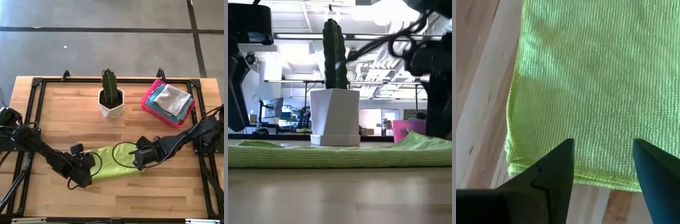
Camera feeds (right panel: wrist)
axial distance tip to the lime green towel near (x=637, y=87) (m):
0.046
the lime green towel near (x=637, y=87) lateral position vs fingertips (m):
right 0.025
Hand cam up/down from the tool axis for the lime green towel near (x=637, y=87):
up
